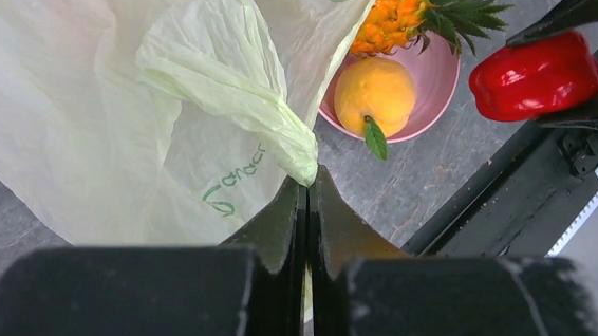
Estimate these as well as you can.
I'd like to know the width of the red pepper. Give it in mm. 54
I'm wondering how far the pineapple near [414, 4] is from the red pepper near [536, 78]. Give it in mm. 115
